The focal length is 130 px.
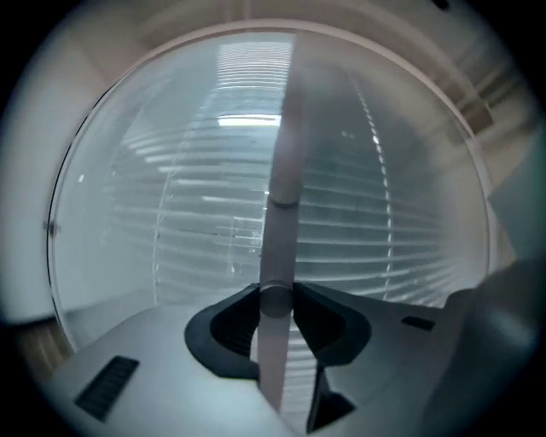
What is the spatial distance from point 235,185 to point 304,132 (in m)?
0.132

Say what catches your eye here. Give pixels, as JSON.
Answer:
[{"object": "thin pale tilt wand", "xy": [282, 171]}]

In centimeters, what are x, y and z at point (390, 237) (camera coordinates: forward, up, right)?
(14.9, -2.7, 17.0)

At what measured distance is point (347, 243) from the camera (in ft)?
0.493

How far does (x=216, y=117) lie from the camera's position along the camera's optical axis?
0.186 meters

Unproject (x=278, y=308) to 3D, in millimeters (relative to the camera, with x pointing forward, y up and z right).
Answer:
(94, -74, 4)

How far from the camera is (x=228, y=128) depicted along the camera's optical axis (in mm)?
180

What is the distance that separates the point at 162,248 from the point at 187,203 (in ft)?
0.268

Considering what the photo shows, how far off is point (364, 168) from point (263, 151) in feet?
0.506

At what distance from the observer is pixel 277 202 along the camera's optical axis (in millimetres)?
110

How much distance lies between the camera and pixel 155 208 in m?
0.167

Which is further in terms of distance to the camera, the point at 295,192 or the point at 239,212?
the point at 239,212

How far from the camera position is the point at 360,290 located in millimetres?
142

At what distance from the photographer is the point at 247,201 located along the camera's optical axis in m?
0.160

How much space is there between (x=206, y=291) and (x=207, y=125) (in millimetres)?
268

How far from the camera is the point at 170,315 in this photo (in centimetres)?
14.2

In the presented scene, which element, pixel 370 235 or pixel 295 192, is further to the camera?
pixel 370 235
